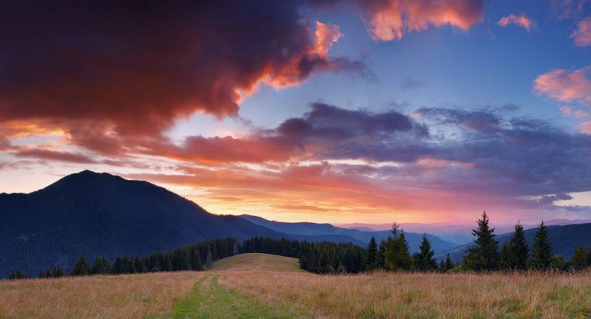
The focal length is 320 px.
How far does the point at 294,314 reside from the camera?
11117 millimetres

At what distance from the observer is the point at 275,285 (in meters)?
20.5

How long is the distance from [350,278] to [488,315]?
14.5 meters

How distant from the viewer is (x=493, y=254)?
54.9 metres

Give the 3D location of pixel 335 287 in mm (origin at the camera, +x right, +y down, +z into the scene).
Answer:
(1947, 6315, 15773)

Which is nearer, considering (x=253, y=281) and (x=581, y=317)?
(x=581, y=317)

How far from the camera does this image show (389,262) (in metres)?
49.8

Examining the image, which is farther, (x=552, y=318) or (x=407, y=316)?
(x=407, y=316)

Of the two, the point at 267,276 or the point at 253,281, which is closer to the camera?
the point at 253,281

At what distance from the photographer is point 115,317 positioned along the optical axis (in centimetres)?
1164

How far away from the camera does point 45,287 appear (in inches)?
918

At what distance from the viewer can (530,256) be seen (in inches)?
2281

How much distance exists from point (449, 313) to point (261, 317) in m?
6.14

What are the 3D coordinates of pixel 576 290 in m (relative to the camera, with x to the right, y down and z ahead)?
(9.07, 4.23, 10.34)

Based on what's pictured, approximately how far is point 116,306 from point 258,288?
26.6 feet

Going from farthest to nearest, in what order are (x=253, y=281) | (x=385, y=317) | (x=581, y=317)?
(x=253, y=281) → (x=385, y=317) → (x=581, y=317)

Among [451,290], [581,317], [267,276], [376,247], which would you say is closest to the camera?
[581,317]

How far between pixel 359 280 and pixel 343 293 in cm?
593

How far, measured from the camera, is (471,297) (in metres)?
10.6

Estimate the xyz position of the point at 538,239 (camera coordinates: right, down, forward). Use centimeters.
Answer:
(4219, 1390, 5559)

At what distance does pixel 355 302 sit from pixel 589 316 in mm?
6403

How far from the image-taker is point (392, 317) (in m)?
9.40

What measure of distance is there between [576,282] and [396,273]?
12.7 meters
